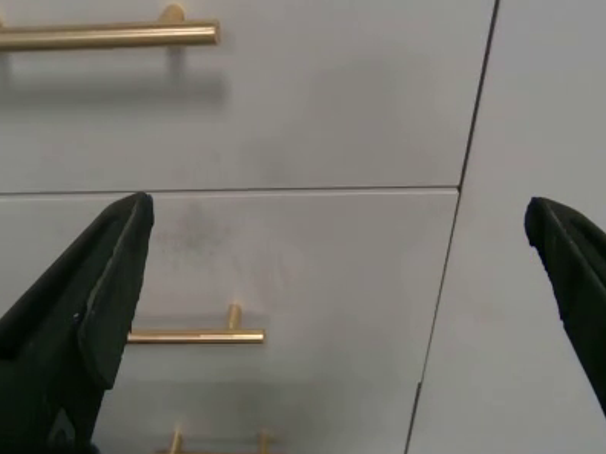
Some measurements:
Query: Which one is more in the foreground, the drawer handle at pixel 57,37 or the spot at pixel 377,424? Format: JSON
Result: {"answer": "drawer handle at pixel 57,37"}
Query: Which one is more in the foreground, the spot at pixel 225,210 or the spot at pixel 418,63? Format: JSON
Result: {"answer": "spot at pixel 418,63"}
Query: Which one is more in the foreground, the spot at pixel 166,263 or the spot at pixel 273,445? Format: JSON
Result: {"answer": "spot at pixel 166,263"}
Query: Which one is more in the foreground, the spot at pixel 289,421 or the spot at pixel 283,61? Format: JSON
Result: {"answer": "spot at pixel 283,61"}
